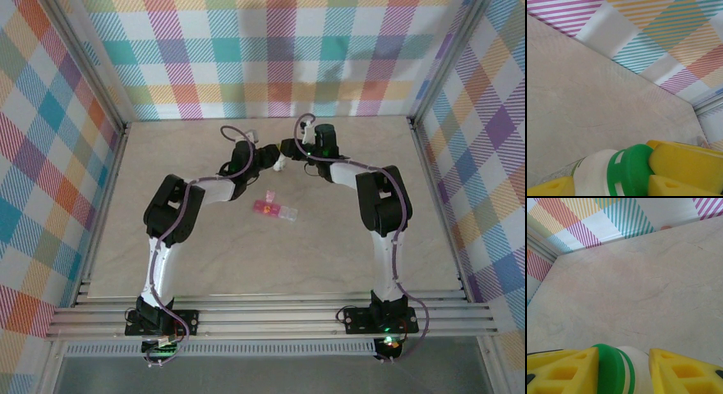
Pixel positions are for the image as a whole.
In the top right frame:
L/R offset to the small white plastic pill bottle at x=593, y=191 from the tips?
Something like 0.9 centimeters to the left.

